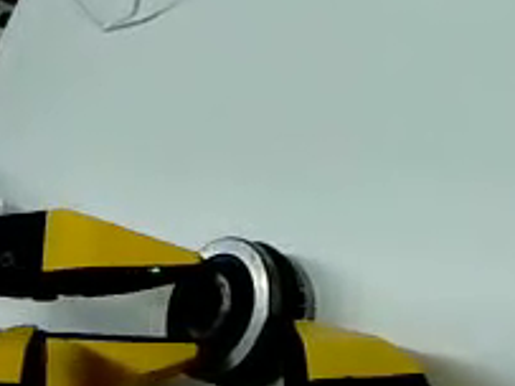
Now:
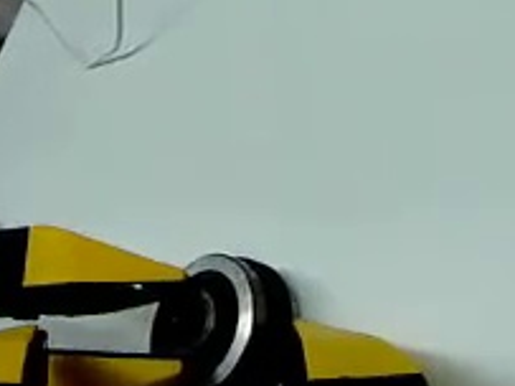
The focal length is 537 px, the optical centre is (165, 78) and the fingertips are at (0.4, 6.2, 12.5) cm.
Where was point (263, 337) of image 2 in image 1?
[277, 324]
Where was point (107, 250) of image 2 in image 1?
[124, 233]
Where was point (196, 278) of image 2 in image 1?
[211, 261]
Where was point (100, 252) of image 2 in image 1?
[116, 236]
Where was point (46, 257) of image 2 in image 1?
[64, 242]
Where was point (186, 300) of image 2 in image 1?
[202, 284]
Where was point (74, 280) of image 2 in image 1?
[91, 265]
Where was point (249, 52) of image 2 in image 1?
[271, 26]
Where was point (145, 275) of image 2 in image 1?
[162, 259]
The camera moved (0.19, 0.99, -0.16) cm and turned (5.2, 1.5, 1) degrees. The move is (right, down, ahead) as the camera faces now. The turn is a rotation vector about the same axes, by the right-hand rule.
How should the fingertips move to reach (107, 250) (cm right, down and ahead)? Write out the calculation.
Match in image 1: (124, 233)
Lens distortion: small
With the camera's turn undone = (124, 233) rotated by (-5.2, -1.5, -1) degrees = (112, 289)
Disparity in y = 289 - 250 = 39 px
Pixels from centre = 289 - 78 = 211 px
Depth = (focal length · move down - pixels from centre · move ahead) / disparity = (537 · 0.99 - 211 · (-0.16)) / 39 = (531.63 - (-33.76)) / 39 = 565.39 / 39 = 14.5 cm
Right of the camera ≈ -1.6 cm
Down from the camera ≈ 4.8 cm
Offset = (right, down, depth) - fingertips = (-1.6, 4.8, 14.5) - (0.4, 6.2, 12.5) = (-2.0, -1.4, 2.0) cm
Would the fingertips close on that exact spot? no
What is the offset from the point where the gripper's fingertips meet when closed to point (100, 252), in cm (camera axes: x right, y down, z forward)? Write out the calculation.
Match in image 1: (116, 236)
Lens distortion: small
With the camera's turn undone = (116, 236) rotated by (-5.2, -1.5, -1) degrees = (103, 292)
Disparity in y = 292 - 252 = 40 px
Pixels from centre = 292 - 78 = 214 px
Depth = (focal length · move down - pixels from centre · move ahead) / disparity = (537 · 0.99 - 214 · (-0.16)) / 40 = (531.63 - (-34.24)) / 40 = 565.87 / 40 = 14.1 cm
Right of the camera ≈ -1.8 cm
Down from the camera ≈ 4.8 cm
Offset = (right, down, depth) - fingertips = (-1.8, 4.8, 14.1) - (0.4, 6.2, 12.5) = (-2.2, -1.4, 1.6) cm
Would the fingertips close on that exact spot? no
